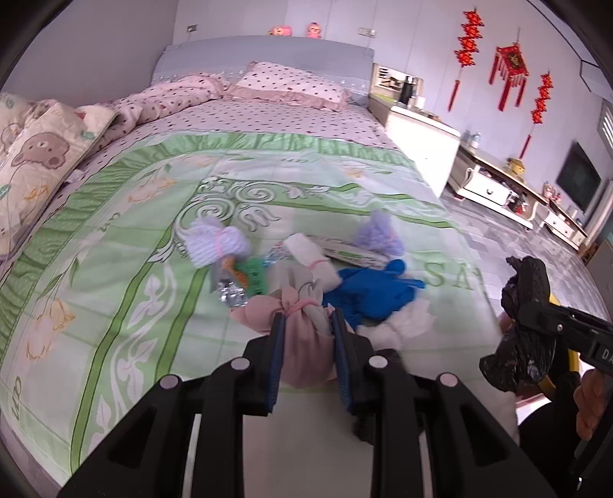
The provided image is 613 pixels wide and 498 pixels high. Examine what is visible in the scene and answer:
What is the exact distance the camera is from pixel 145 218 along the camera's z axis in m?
0.335

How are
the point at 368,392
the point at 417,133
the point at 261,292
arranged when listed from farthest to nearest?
the point at 417,133
the point at 261,292
the point at 368,392

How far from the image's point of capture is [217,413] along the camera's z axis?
0.053 metres

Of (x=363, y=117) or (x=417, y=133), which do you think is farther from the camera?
(x=363, y=117)

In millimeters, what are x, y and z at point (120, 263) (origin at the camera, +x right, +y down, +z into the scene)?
(-265, 3, 259)

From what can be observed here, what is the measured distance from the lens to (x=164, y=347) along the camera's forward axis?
0.198m

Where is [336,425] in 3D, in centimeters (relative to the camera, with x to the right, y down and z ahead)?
(2.7, 14.8, 17.3)

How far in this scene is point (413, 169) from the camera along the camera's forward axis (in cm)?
62.5

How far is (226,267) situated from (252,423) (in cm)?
16.0

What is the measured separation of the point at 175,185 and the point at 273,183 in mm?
211

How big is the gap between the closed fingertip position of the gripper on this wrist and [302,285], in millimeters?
27

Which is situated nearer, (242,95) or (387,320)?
(387,320)

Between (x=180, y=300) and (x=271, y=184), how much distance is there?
0.986 feet

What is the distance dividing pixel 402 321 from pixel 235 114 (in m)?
1.140

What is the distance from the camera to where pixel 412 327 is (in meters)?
0.216

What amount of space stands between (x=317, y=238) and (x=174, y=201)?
276mm

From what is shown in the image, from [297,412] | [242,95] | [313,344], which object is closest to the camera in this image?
[313,344]

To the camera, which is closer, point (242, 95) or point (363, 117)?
point (363, 117)

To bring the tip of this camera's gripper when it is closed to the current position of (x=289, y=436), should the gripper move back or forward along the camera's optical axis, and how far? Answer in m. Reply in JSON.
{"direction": "forward", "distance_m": 0.032}

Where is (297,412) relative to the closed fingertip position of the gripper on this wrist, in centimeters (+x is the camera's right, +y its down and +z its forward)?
(-0.8, 10.1, 4.9)

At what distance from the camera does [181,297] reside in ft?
0.808

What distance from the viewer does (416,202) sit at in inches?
17.98

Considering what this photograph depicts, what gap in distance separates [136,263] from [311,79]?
1.613 meters

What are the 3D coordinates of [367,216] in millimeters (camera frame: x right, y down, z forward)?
(110, -81, 408)

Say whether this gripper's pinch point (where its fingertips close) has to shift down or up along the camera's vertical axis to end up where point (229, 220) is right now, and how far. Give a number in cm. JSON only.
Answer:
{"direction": "up", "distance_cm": 10.0}

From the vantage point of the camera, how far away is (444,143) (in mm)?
1029

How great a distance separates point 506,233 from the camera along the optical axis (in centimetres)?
155.0
